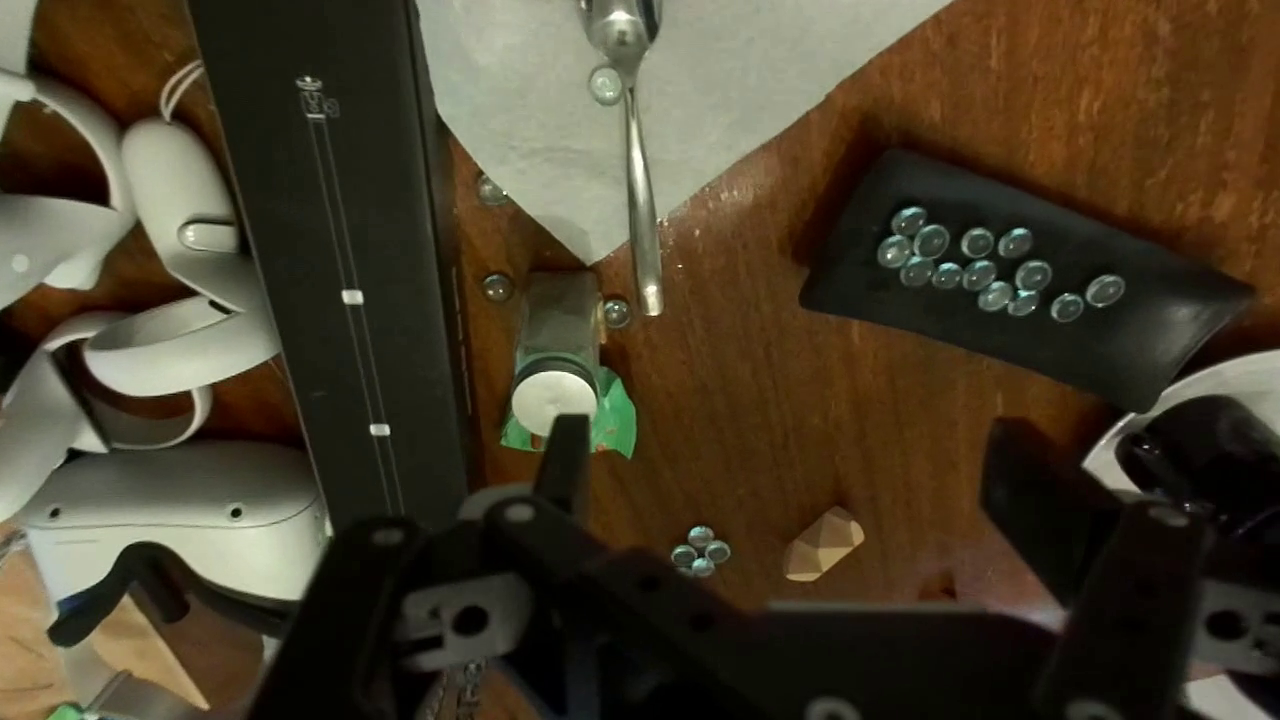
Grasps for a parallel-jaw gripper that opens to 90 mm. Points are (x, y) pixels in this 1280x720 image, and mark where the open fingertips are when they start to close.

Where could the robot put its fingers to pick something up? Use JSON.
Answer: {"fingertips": [[492, 392], [617, 333]]}

